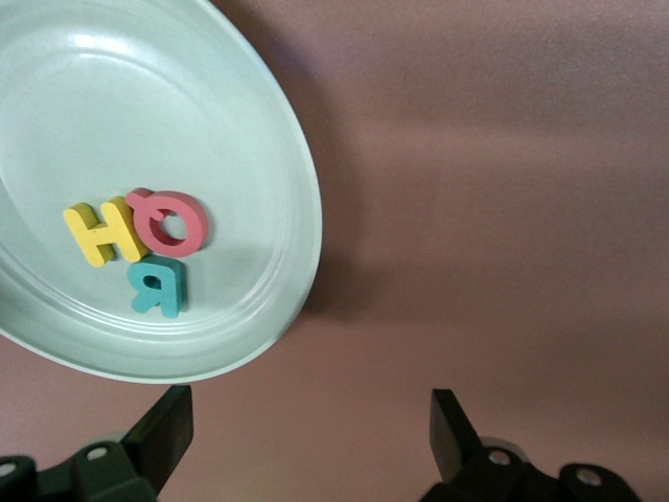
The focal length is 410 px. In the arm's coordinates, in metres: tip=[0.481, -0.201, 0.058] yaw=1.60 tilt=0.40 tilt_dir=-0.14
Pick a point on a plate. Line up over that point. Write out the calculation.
Plate: at (127, 94)
Spot straight below the gripper: (326, 313)
Error right in the picture ≈ -0.080 m
Error up in the picture ≈ 0.115 m
Picture right, in the arm's axes = (cos(yaw), sin(yaw)) = (cos(1.60), sin(1.60)) = (-0.029, 1.000)
Picture up, in the arm's axes = (-sin(yaw), cos(yaw)) = (-1.000, -0.029)
Move = error right × picture right + error up × picture up = -0.080 × (-0.029, 1.000) + 0.115 × (-1.000, -0.029) = (-0.113, -0.083) m
New position = tip + move = (0.481, -0.201) + (-0.113, -0.083) = (0.368, -0.284) m
Distance to move = √((-0.113)² + (-0.083)²) = 0.140 m
Lined up already (within 0.02 m)? 0.140 ≥ 0.02, so no
